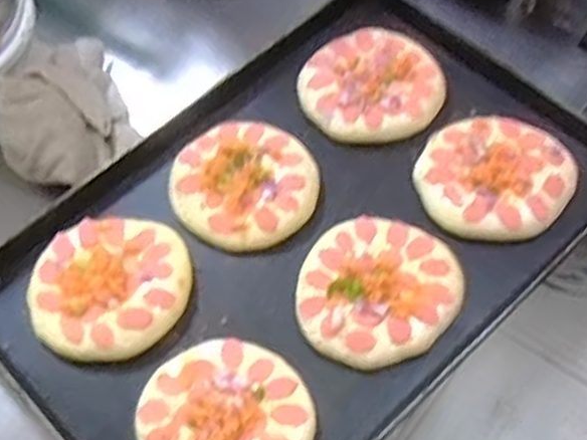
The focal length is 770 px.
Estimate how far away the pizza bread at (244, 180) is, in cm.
78.4
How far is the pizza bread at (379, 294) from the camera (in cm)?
72.0
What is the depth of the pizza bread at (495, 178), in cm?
77.1
